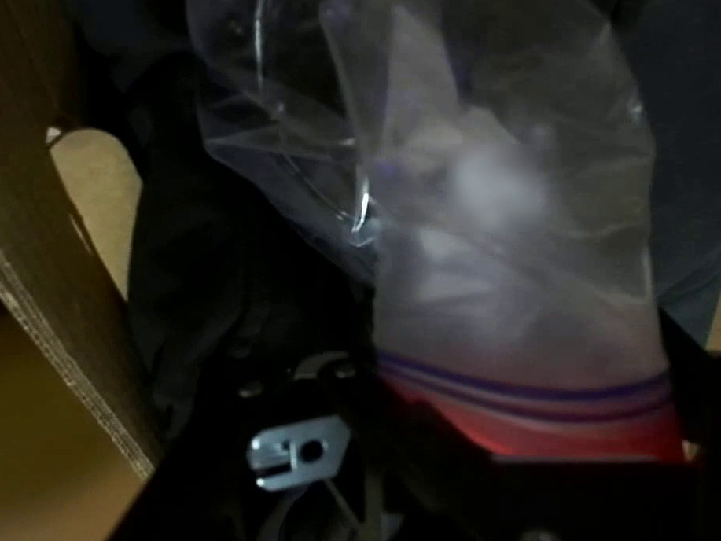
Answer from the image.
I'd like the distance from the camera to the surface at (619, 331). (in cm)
I'd say 14.1 cm.
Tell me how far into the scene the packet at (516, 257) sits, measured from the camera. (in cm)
15.0 cm from the camera.
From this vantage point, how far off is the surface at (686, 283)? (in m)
0.256 m, roughly.
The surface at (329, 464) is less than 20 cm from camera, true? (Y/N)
Y.
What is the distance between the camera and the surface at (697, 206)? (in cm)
Approximately 21.0 cm.
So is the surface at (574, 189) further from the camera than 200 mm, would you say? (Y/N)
N.
